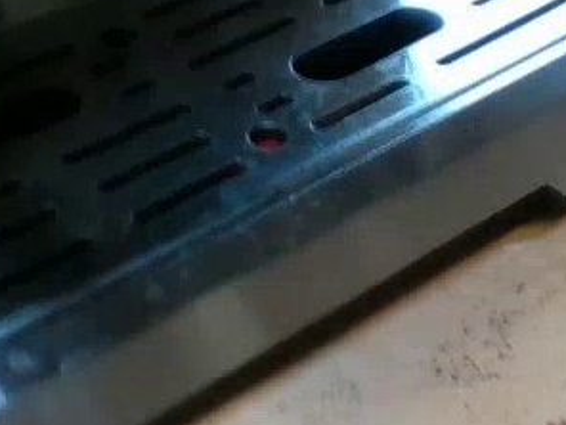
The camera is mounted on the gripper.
> How far does the camera sit from point (x=565, y=368)?
~0.326 metres.
> Which is the closer of the two, point (x=381, y=48) or point (x=345, y=163)?
Point (x=345, y=163).
> distance from camera to point (x=478, y=73)?
~0.336 metres.
> what depth is point (x=16, y=353) at
~0.245 metres.
> So how far is point (x=16, y=353) from point (x=565, y=368)?
~0.157 metres.
> What's the length of the vector from point (x=534, y=165) to point (x=345, y=163)?
~0.071 metres.
